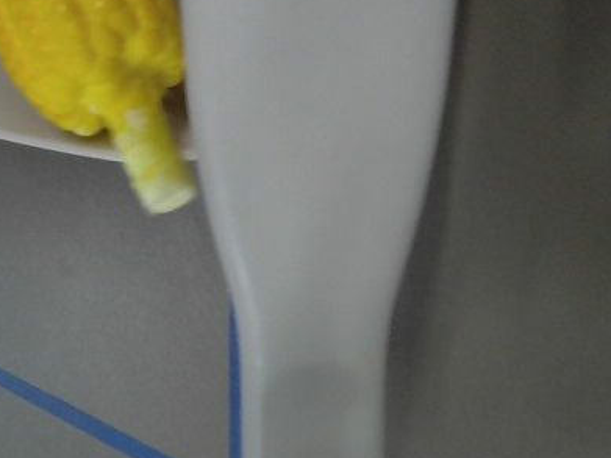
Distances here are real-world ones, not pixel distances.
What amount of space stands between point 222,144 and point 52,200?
0.185 meters

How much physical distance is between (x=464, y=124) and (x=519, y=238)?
0.099 ft

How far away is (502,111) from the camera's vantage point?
0.565 ft

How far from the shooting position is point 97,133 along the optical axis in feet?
0.601

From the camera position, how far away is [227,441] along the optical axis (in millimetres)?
252

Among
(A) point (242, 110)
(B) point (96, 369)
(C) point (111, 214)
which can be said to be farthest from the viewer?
(B) point (96, 369)

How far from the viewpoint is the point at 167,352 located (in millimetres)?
258

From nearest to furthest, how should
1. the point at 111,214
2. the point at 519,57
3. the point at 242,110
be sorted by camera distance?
the point at 242,110 < the point at 519,57 < the point at 111,214

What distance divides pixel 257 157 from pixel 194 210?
12.7 centimetres

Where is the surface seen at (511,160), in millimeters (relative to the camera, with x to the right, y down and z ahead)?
(48, -16, 174)

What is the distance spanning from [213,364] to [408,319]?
3.11 inches

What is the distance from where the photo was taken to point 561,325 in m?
0.177

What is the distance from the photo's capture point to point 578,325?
17.5 cm

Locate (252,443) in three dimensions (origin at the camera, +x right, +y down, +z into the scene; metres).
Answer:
(-0.008, 0.034, 0.113)

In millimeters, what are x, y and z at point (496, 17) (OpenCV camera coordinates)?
(42, -47, 168)

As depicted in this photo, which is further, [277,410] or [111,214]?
[111,214]

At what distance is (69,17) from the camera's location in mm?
173

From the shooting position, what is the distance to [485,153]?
177 mm

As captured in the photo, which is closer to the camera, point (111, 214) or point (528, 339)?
point (528, 339)

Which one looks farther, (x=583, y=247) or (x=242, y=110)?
(x=583, y=247)

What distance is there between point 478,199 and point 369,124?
7.7cm

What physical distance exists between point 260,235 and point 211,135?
1.7 centimetres

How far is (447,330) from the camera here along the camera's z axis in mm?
194
